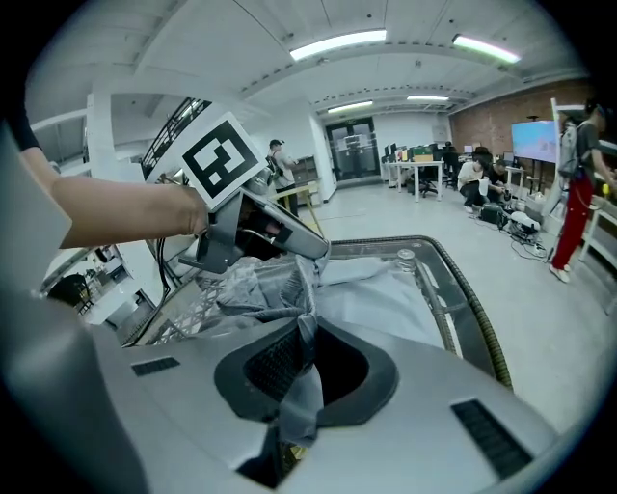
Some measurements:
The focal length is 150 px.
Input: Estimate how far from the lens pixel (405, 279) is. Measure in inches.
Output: 7.6 in, roughly.
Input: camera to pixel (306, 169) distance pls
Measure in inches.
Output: I'd estimate 135.8 in.
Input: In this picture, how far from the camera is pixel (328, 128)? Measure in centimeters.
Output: Its depth is about 456.6 cm.
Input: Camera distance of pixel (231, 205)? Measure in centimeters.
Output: The camera is 12.3 cm from pixel (231, 205).
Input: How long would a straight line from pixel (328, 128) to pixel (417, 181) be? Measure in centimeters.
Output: 420.1 cm or so.
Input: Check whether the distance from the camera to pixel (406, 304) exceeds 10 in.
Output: No.
